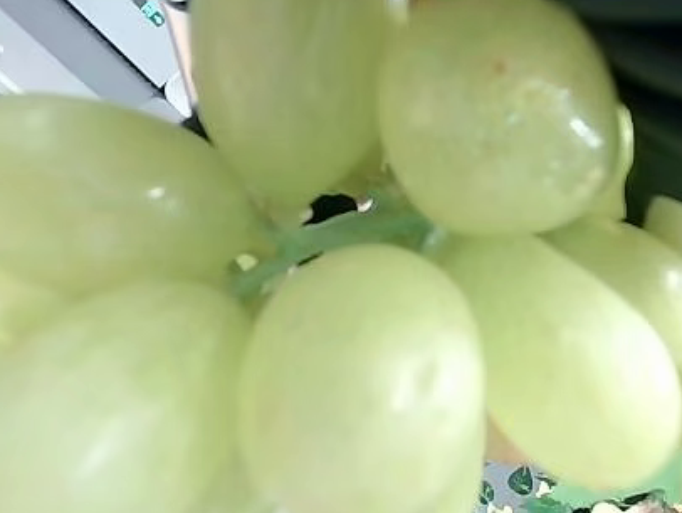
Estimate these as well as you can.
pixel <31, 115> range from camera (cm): 7
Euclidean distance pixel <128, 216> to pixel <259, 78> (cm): 2
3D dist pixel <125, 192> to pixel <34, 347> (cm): 2
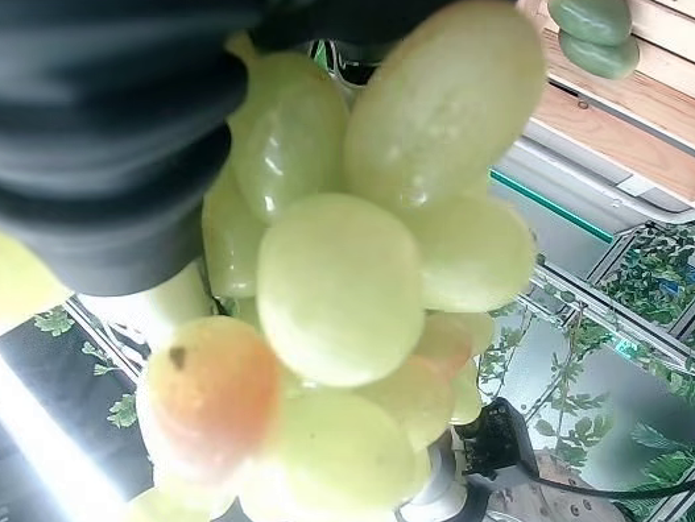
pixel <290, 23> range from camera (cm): 7
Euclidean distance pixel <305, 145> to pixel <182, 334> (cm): 4
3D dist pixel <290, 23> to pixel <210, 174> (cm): 3
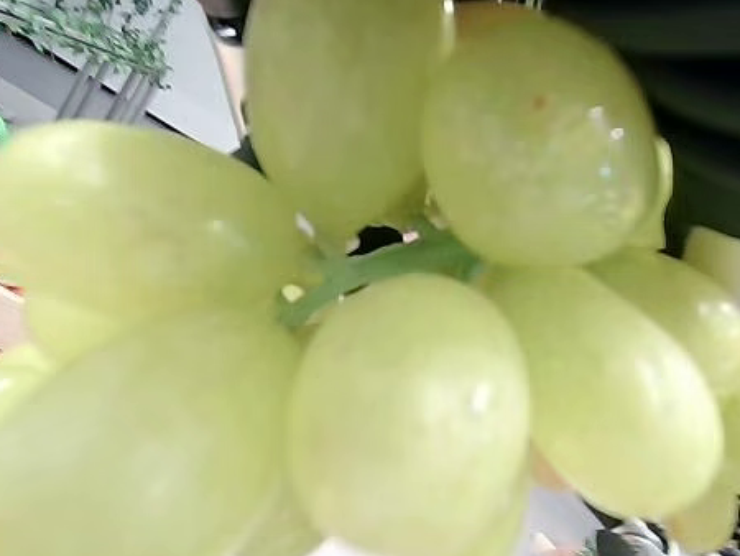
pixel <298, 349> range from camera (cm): 7
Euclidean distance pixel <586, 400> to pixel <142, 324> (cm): 5
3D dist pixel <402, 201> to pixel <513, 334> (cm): 2
